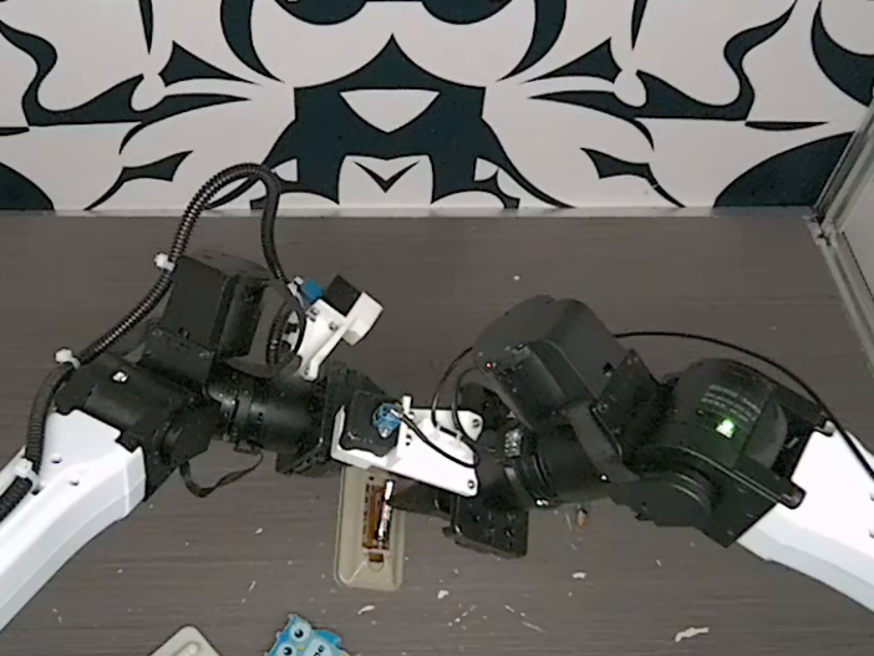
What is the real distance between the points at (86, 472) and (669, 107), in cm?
89.0
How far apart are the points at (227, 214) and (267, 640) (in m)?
0.595
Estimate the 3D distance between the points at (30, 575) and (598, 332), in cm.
32.7
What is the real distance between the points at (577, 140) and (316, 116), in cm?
33.0
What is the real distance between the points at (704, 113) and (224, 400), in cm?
81.9
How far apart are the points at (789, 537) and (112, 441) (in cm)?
35.8
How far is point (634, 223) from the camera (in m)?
1.257
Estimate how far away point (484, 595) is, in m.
0.907
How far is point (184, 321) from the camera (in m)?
0.615
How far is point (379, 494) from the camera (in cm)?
67.9
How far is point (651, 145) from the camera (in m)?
1.204
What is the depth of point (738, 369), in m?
0.482
